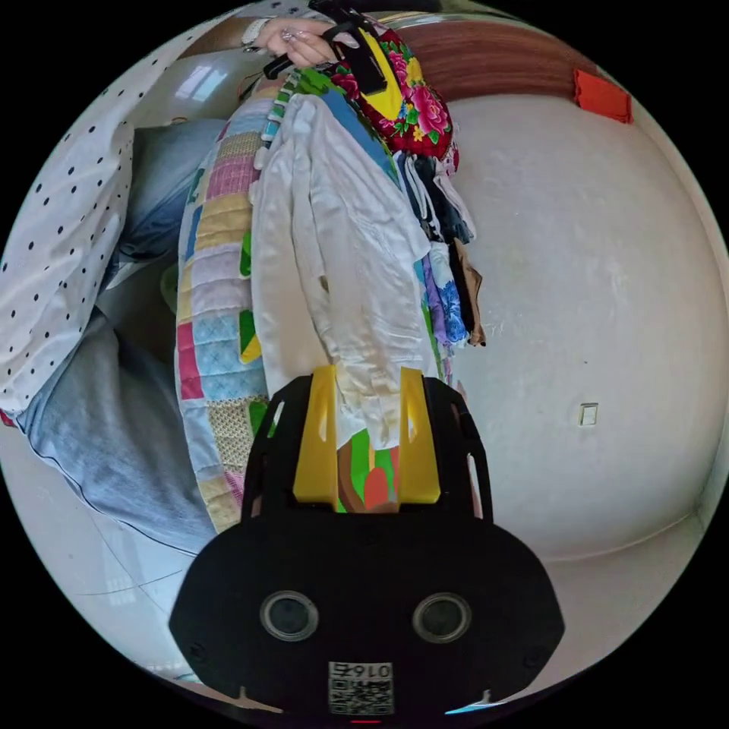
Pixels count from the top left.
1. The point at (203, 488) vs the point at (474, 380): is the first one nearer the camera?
Yes
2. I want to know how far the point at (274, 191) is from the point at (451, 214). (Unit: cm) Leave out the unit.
78.1
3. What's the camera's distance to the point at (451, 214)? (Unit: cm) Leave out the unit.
66.9
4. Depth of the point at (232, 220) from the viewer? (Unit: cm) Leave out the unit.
18.4
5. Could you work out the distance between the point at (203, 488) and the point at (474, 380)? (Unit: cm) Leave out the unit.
122.4
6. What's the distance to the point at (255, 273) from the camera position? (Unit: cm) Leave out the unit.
16.5
